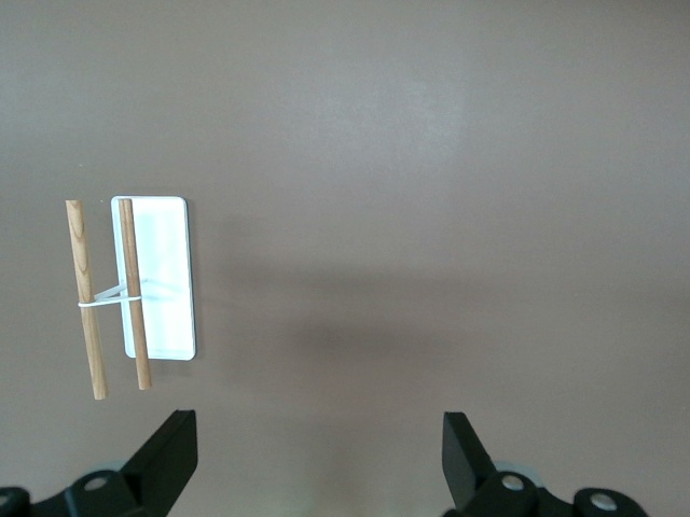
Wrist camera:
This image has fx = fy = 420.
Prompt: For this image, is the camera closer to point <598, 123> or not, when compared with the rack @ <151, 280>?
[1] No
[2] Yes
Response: [2]

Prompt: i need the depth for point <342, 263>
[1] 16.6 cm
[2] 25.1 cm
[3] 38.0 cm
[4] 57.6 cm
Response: [4]

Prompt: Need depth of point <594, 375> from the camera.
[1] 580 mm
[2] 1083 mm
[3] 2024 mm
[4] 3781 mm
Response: [1]

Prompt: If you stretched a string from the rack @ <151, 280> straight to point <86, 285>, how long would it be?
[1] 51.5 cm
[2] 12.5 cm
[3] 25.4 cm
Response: [2]

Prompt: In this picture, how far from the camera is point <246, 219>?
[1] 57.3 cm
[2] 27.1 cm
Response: [1]

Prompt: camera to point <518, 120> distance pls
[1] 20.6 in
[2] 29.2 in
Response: [1]

